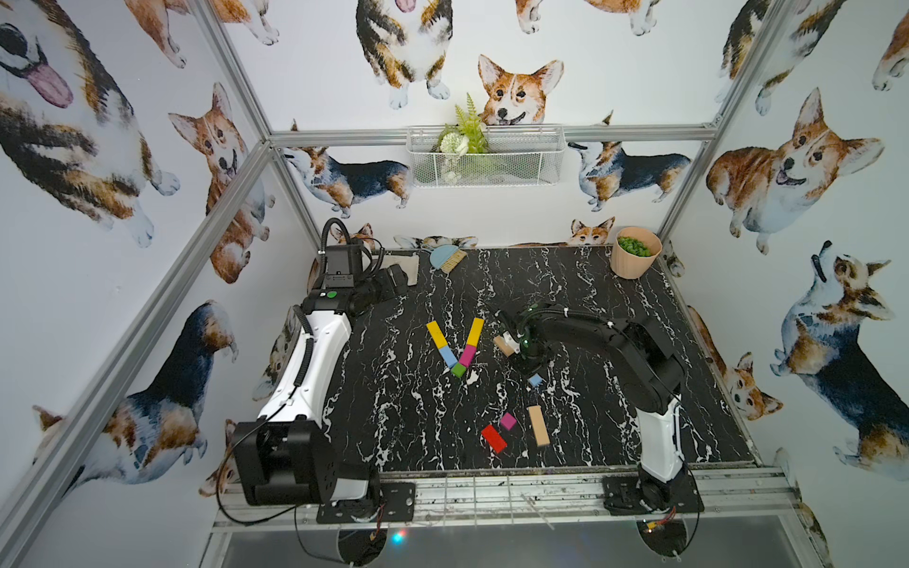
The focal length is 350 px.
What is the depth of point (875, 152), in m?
0.604
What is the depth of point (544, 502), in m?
0.758
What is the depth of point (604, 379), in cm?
93.6
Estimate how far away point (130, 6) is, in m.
0.581
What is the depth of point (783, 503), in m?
0.756
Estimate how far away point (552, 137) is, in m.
0.941
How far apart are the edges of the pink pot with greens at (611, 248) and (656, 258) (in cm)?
13.1
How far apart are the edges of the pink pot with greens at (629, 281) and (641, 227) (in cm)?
17.3
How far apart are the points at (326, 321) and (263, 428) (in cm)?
16.4
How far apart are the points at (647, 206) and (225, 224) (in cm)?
116.7
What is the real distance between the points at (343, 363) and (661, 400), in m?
0.777
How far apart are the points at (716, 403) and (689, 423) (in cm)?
9.8
